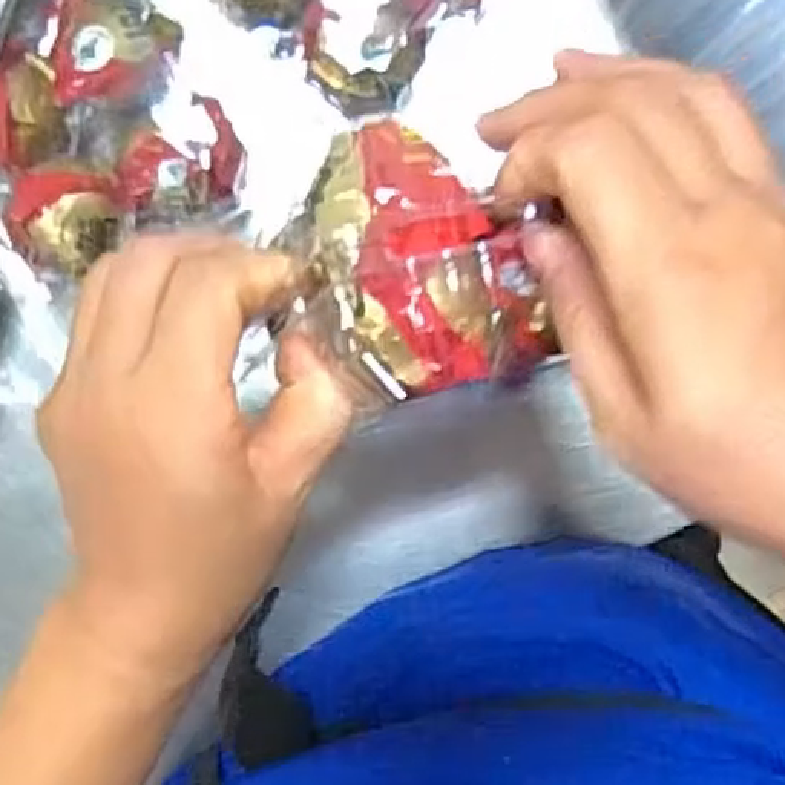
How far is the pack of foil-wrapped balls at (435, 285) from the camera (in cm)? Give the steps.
Endpoints: (360, 125), (450, 391)
Real span ≈ 7.3 cm
Span in the image = √((450 - 360)² + (391 - 125)²) = 281 px
Focal length ≈ 1090 px
Distance from the camera = focal length × real span / span in the image = 1090 × 7.3 / 281 = 28.3 cm
